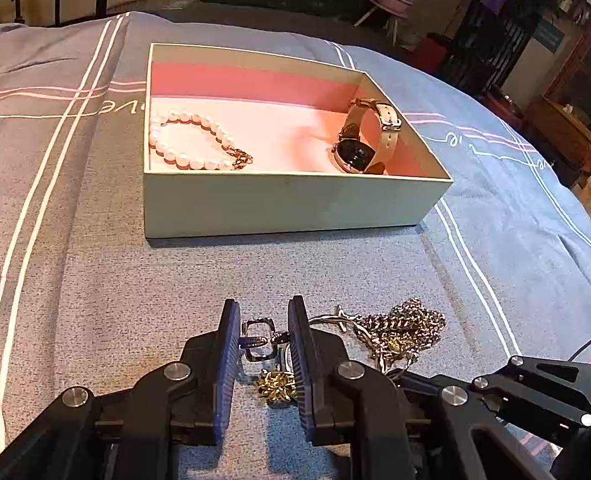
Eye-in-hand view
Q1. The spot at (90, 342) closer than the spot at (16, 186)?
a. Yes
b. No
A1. a.

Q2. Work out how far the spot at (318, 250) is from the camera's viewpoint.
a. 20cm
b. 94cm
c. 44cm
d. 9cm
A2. a.

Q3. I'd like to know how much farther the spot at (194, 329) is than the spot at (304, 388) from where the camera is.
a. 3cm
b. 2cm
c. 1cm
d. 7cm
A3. d.

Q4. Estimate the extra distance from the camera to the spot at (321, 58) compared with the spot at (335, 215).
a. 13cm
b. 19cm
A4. b.

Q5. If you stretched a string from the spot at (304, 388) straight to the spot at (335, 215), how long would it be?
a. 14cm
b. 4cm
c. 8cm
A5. a.

